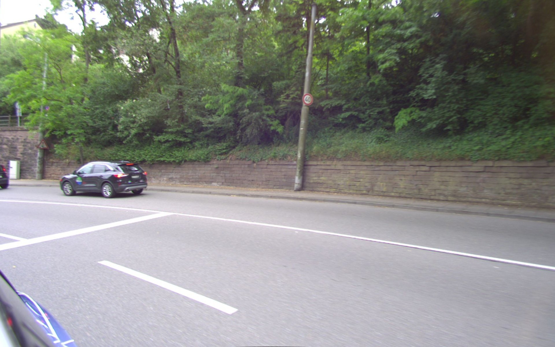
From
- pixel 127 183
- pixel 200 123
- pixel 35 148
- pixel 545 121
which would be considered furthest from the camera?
pixel 35 148

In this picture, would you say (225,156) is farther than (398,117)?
Yes

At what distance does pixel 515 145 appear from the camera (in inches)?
396

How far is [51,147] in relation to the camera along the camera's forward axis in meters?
22.9

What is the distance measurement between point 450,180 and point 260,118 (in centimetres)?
999

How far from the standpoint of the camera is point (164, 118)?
22684 mm

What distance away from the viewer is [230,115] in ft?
65.4

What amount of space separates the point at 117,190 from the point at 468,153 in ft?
47.6

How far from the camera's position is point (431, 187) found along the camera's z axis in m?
11.5

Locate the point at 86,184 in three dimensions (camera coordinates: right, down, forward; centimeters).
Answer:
(-878, 54, 1359)

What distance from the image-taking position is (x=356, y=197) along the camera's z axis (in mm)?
11602

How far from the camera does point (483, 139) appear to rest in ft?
35.3

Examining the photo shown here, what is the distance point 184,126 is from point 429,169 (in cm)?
1524

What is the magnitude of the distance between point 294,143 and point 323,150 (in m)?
2.15

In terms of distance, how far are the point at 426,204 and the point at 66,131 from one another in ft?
69.0

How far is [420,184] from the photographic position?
11.8 metres

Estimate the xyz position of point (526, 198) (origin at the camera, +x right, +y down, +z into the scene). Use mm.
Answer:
(8372, 842, 9537)

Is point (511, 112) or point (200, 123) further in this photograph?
point (200, 123)

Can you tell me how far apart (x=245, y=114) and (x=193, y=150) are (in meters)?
5.07

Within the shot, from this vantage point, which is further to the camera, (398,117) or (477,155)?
(398,117)

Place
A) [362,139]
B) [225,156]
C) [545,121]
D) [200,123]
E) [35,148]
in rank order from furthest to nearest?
[35,148] > [200,123] > [225,156] > [362,139] > [545,121]

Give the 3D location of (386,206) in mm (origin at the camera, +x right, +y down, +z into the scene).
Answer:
(3797, 1095, 9620)

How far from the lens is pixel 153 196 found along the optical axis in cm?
1369
